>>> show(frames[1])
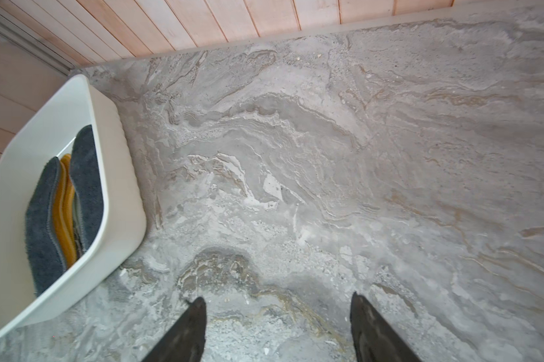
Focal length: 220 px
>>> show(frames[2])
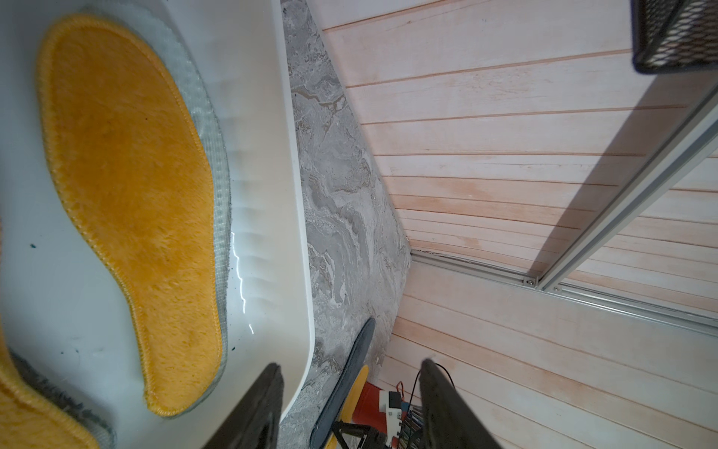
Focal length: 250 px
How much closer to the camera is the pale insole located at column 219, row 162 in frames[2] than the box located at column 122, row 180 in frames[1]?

13.1 centimetres.

